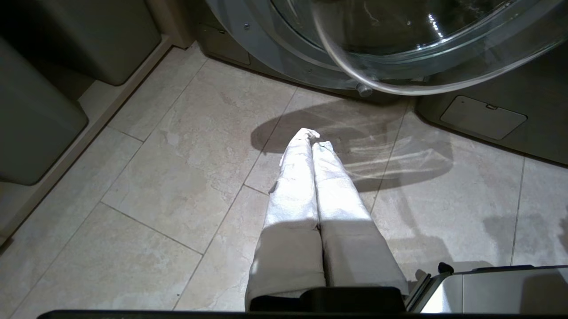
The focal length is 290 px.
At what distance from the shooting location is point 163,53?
1006 mm

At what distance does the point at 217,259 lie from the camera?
0.707m

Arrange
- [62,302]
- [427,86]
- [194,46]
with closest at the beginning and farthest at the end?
[427,86] < [62,302] < [194,46]

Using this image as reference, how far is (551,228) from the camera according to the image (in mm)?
702

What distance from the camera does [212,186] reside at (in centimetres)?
79.3

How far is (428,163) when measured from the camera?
79.2 centimetres

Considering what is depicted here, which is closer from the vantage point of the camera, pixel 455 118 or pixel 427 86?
pixel 427 86

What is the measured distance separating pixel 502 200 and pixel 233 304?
72.2 cm

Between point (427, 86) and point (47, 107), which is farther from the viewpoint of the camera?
point (47, 107)

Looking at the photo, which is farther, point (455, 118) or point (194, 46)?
point (194, 46)

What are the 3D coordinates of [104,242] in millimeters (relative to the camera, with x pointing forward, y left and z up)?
(740, 460, -205)

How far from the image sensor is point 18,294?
69.9 cm

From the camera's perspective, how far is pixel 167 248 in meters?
0.725

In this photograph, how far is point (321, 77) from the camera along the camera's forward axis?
19.03 inches

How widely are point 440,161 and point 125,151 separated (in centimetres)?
90.5

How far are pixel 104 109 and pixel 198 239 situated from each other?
0.501 m

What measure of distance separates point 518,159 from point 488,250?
284 mm

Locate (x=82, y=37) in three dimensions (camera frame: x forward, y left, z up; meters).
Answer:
(0.726, 0.509, 0.317)

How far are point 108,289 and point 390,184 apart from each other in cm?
75.4

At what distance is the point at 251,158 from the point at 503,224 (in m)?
0.670

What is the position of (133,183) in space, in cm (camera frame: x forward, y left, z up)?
(80.6, 41.9, -5.7)

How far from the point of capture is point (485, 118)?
2.394 feet

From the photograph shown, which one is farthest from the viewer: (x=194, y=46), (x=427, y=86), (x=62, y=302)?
(x=194, y=46)
